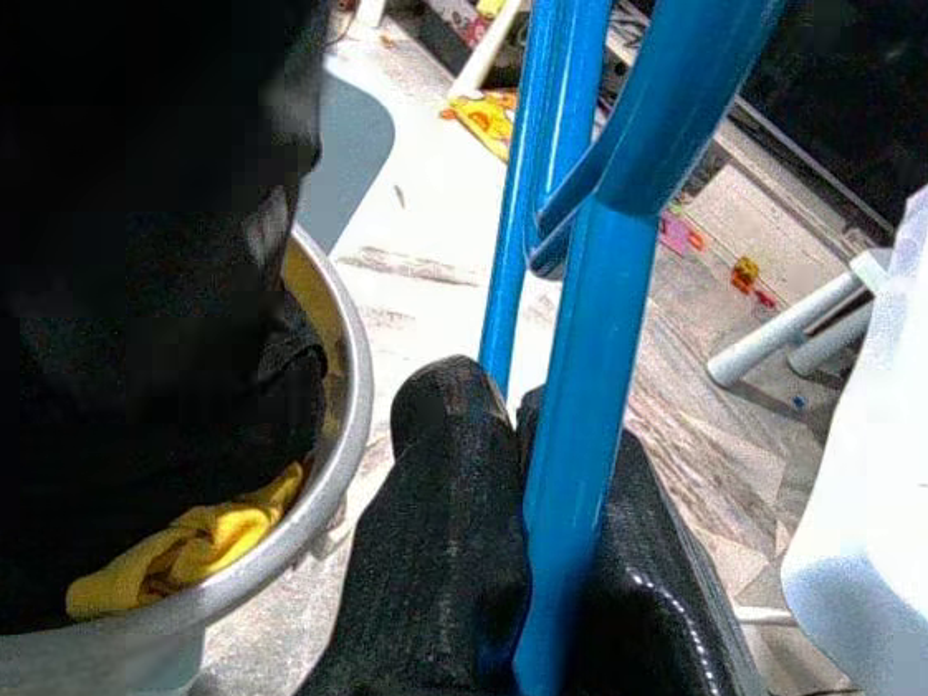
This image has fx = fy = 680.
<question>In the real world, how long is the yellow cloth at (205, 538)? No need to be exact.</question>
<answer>4 inches.</answer>
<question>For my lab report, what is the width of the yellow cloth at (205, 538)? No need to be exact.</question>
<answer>1 inch.</answer>
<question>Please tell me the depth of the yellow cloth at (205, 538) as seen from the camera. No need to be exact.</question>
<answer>10 inches.</answer>
